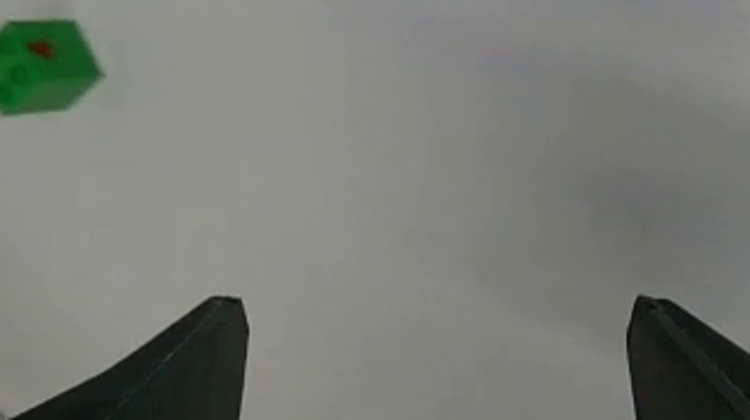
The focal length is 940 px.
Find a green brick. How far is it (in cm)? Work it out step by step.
Position in the image: (39, 65)
Edge pixels: (12, 22), (59, 110)
Size in pixels = sqrt((59 - 12)^2 + (110 - 22)^2) = 100 px
Physical size ≈ 4.6 cm
Depth = focal length * physical size / size in pixels = 940 * 4.6 / 100 = 43.2 cm
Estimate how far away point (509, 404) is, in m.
0.37
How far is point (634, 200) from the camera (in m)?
0.33
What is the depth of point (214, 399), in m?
0.13
